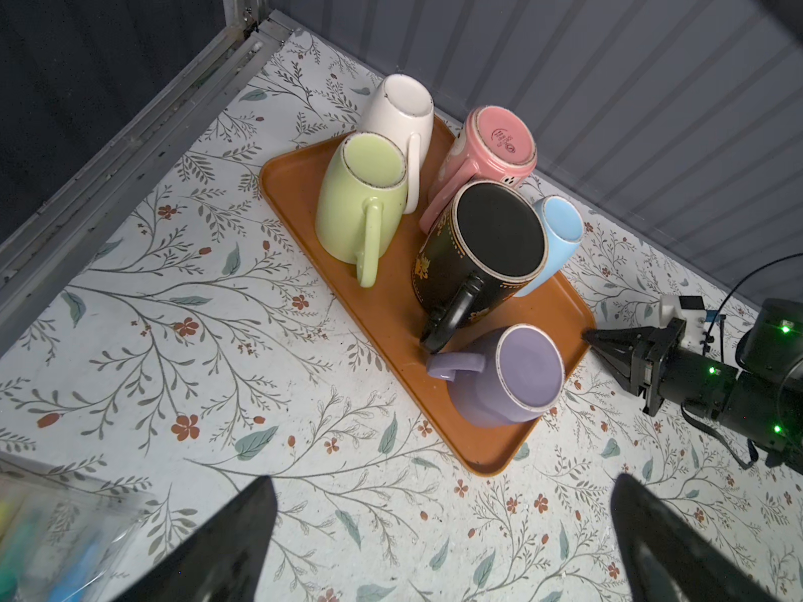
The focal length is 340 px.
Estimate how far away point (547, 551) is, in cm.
33.5
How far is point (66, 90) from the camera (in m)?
0.291
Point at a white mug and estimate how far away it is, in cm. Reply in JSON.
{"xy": [397, 116], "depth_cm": 32.1}
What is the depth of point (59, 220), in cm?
30.1
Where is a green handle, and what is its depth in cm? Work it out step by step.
Pixel: (367, 258)
Edges: (365, 287), (372, 198)
Size in the image = sqrt((372 - 365)^2 + (287 - 198)^2) = 89 px
Real size ≈ 7.9 cm
Depth = focal length * real size / size in the image = 340 * 7.9 / 89 = 30.2 cm
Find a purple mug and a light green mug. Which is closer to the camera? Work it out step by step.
Purple mug: at (518, 394), depth ≈ 30.9 cm
Light green mug: at (364, 191), depth ≈ 27.7 cm
Compare the depths: 27.7 < 30.9
Answer: light green mug
